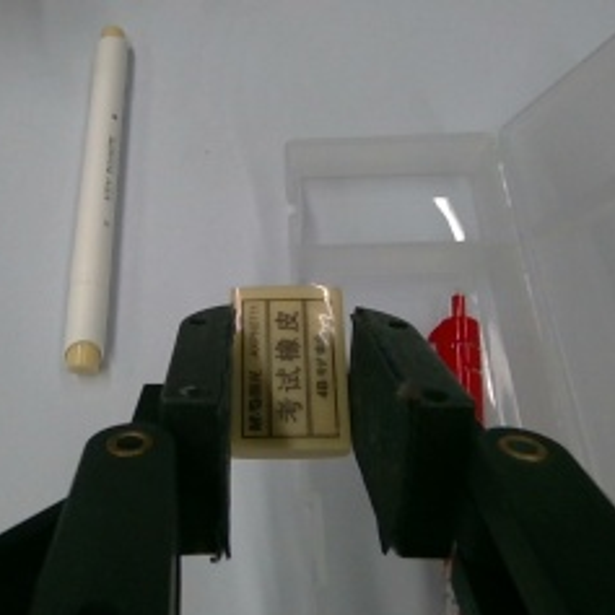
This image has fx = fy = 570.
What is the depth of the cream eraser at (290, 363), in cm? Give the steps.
Real span ≈ 2.7 cm
Endpoints: (290, 286), (290, 458)
Span in pixels = 458 - 286 = 172 px
Depth = focal length · real span / span in pixels = 570 · 2.7 / 172 = 8.9 cm
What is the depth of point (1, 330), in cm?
19.3
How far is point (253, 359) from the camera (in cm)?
8.8
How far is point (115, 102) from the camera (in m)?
0.217
